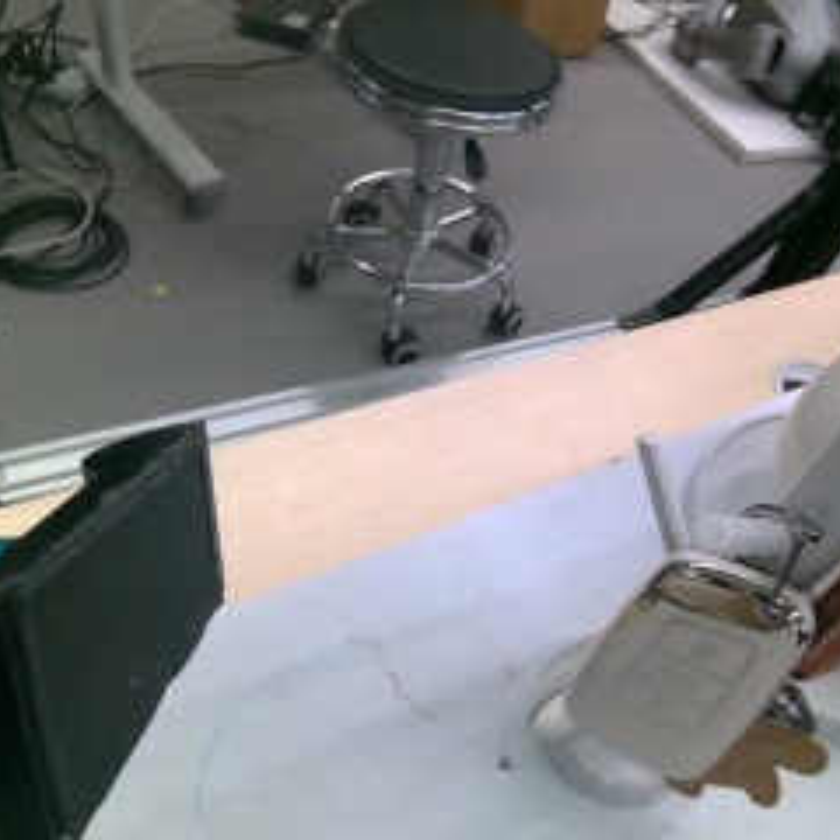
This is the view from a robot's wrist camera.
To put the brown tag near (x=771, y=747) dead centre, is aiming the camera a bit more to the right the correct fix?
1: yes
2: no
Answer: 1
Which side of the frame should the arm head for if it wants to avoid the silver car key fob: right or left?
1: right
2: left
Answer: 2
